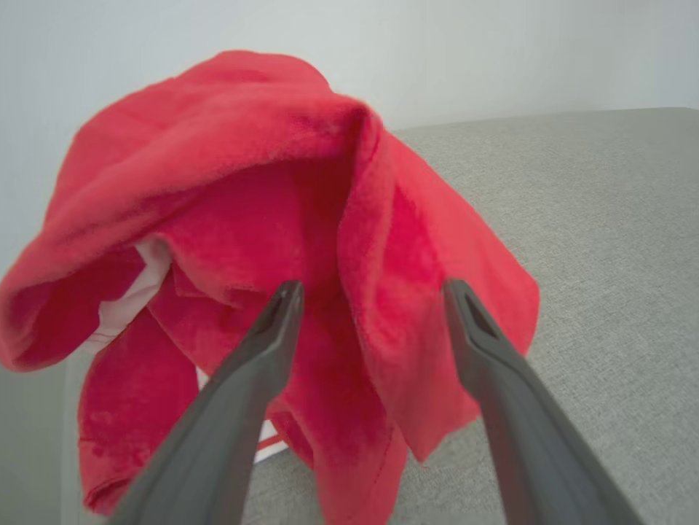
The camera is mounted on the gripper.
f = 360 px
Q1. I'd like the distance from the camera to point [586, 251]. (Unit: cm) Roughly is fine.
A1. About 26 centimeters

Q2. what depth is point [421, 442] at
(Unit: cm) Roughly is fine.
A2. About 11 centimeters

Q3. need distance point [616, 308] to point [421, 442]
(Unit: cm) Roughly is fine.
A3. About 19 centimeters

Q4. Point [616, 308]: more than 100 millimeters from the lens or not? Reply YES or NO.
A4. YES

